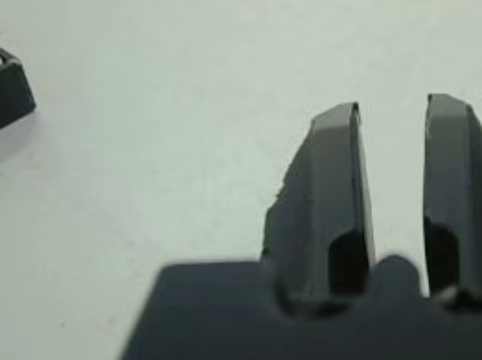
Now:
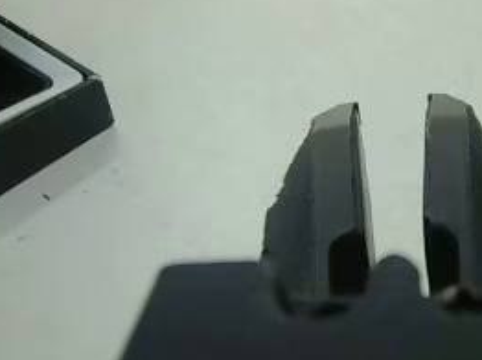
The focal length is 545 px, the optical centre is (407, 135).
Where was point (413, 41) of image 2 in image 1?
[350, 35]
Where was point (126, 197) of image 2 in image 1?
[43, 180]
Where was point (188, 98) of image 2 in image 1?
[117, 85]
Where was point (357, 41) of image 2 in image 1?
[295, 34]
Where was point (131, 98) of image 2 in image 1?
[57, 84]
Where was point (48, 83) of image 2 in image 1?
out of view
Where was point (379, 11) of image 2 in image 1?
[320, 6]
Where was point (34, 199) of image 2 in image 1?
out of view
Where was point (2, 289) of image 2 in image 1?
out of view
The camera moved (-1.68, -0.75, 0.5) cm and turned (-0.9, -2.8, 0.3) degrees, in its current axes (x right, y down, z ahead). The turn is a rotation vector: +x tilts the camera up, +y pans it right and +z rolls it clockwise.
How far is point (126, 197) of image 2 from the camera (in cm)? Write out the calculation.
In image 1: (43, 180)
Lens distortion: small
Corrected for the turn = (43, 180) rotated by (0.9, 2.8, -0.3) degrees = (81, 172)
Disparity in x = 81 - 126 = -45 px
Pixels from centre = 81 - 407 = -326 px
Depth = (focal length * move right - pixels from centre * move ahead) / disparity = (545 * (-1.68) - (-326) * 0.5) / (-45) = (-915.6 - (-163)) / (-45) = -752.6 / (-45) = 16.7 cm
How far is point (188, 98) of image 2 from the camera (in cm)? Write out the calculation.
In image 1: (117, 85)
Lens distortion: small
Corrected for the turn = (117, 85) rotated by (0.9, 2.8, -0.3) degrees = (150, 79)
Disparity in x = 150 - 188 = -38 px
Pixels from centre = 150 - 407 = -257 px
Depth = (focal length * move right - pixels from centre * move ahead) / disparity = (545 * (-1.68) - (-257) * 0.5) / (-38) = (-915.6 - (-128.5)) / (-38) = -787.1 / (-38) = 20.7 cm
